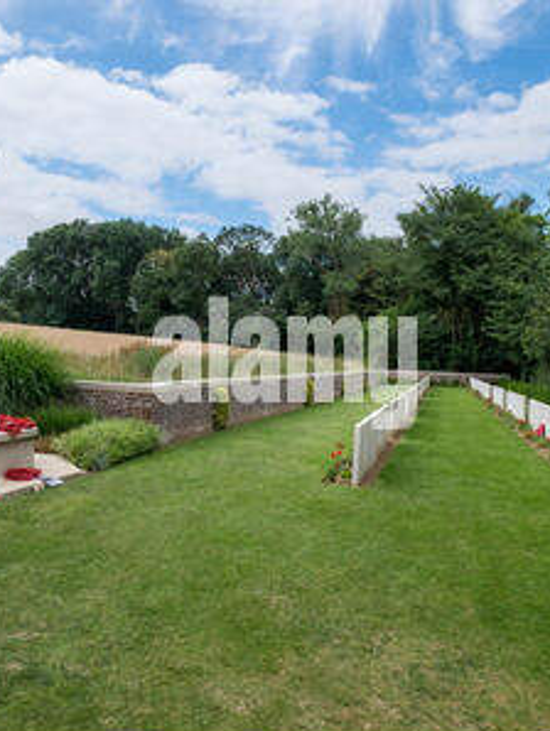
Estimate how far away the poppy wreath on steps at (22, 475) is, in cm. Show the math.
Edge pixels: (3, 474), (41, 474)
True size ≈ 40.6 cm
Size in pixels = 41 - 3 = 38 px
Focal length ≈ 530 px
Depth = focal length × true size / size in pixels = 530 × 40.6 / 38 = 566.3 cm
